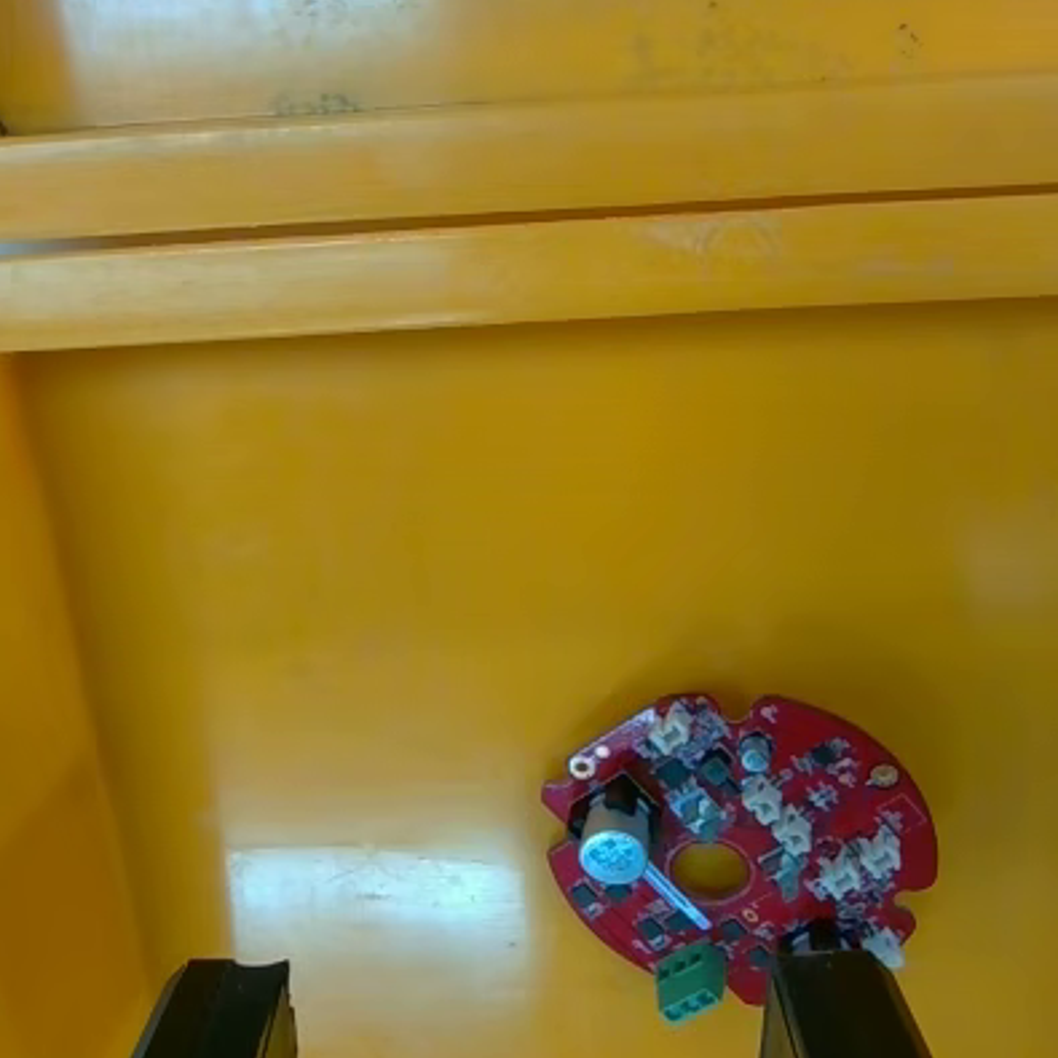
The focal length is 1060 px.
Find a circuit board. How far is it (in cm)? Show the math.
Location: (737, 845)
Endpoints: (563, 894), (919, 795)
Apparent size = sqrt((919 - 563)^2 + (894 - 795)^2) = 370 px
Physical size ≈ 9.1 cm
Depth = focal length * physical size / apparent size = 1060 * 9.1 / 370 = 26.1 cm
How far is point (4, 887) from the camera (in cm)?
22.3
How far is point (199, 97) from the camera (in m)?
0.215
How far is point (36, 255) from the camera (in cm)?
16.3
